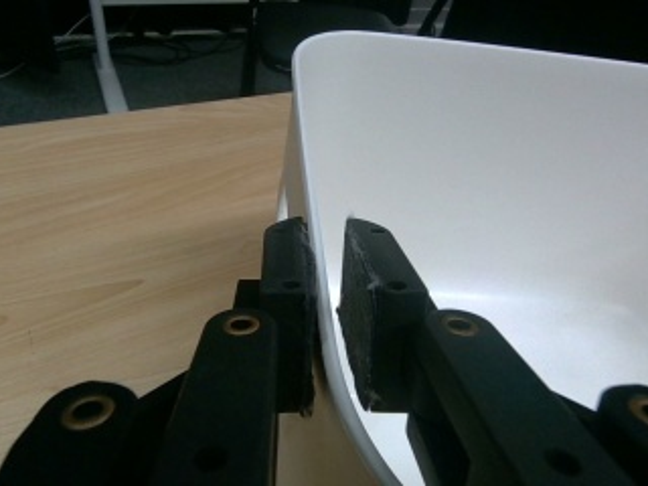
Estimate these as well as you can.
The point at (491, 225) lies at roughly 26.3 centimetres from the camera.
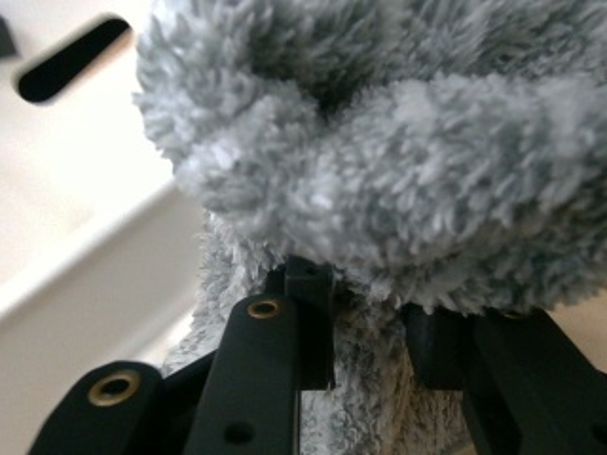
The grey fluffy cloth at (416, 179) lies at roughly 5.6 centimetres from the camera.
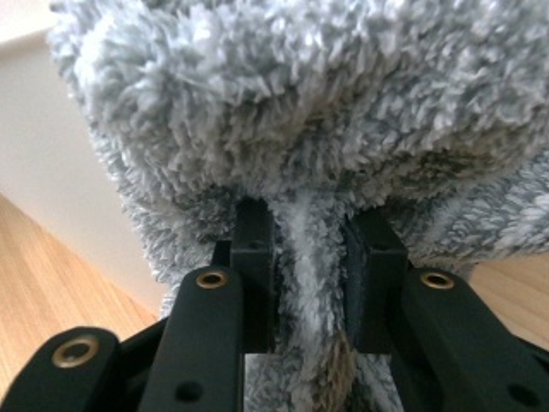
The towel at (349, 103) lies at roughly 7.3 centimetres from the camera.
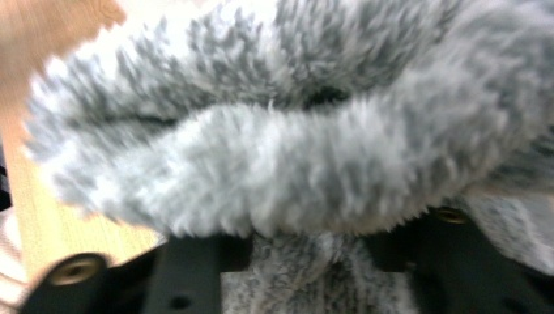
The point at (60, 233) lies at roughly 16.5 centimetres from the camera.
